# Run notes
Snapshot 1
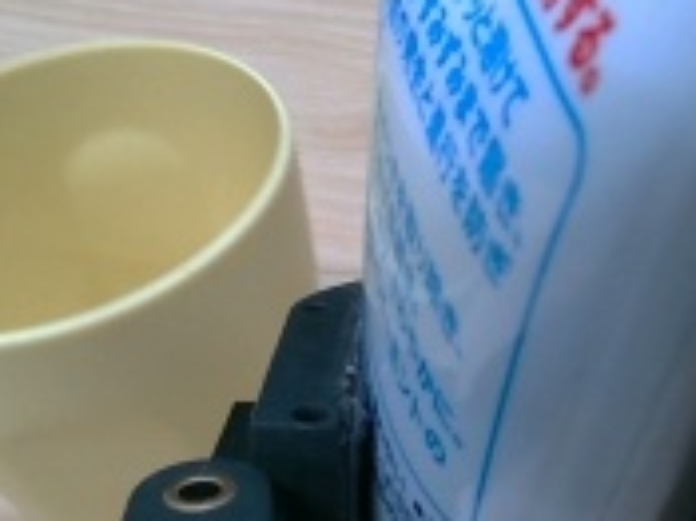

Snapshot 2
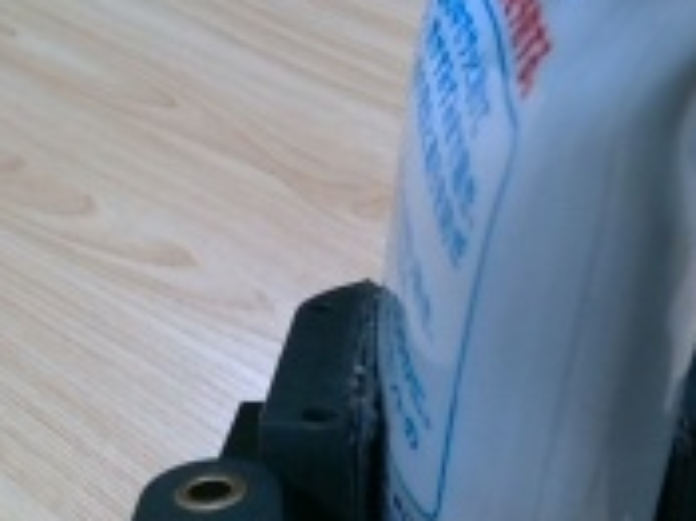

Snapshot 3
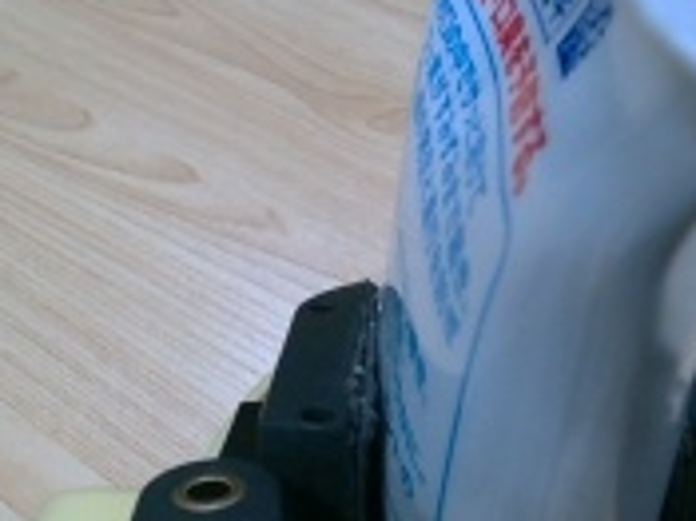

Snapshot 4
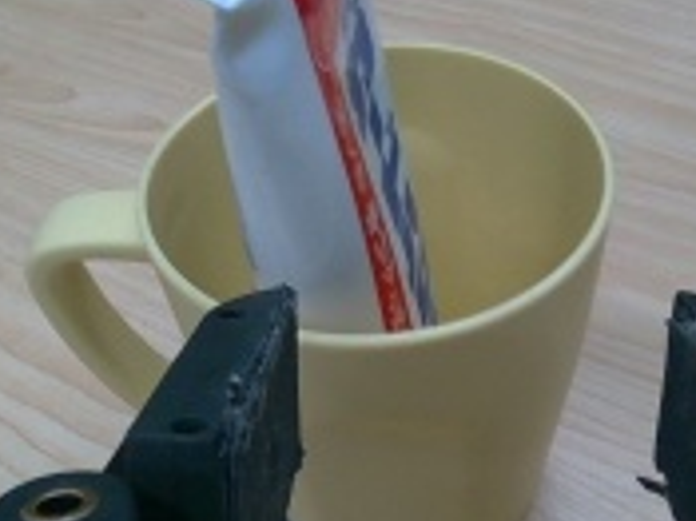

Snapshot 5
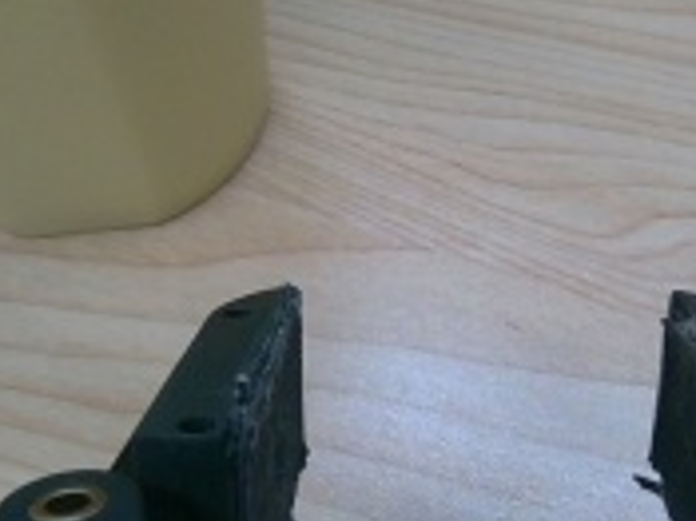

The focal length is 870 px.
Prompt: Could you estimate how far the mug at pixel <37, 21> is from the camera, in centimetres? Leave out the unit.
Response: 13

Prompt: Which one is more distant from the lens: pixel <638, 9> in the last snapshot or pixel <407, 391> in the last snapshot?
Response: pixel <638, 9> in the last snapshot

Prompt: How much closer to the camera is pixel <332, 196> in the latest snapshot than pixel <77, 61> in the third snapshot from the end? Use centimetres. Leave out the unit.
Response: 16

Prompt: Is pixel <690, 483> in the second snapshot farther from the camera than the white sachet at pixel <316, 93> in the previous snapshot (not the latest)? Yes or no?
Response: No

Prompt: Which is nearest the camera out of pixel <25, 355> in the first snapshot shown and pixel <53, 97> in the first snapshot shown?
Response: pixel <25, 355> in the first snapshot shown

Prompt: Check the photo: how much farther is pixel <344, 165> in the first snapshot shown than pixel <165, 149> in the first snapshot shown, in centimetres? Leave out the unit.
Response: 11

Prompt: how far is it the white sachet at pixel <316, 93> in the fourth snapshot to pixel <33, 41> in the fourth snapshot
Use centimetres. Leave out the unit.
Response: 34

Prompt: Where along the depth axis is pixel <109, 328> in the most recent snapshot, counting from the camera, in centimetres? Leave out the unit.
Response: 16

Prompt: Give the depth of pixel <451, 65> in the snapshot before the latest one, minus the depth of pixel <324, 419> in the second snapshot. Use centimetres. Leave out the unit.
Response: 11

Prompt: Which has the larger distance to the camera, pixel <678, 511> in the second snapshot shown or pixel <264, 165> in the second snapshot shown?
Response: pixel <264, 165> in the second snapshot shown

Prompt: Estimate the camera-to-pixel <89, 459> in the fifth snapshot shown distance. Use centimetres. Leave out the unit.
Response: 15

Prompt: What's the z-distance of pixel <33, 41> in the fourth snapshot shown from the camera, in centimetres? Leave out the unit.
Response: 41

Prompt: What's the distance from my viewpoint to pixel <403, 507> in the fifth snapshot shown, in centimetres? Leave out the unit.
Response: 14

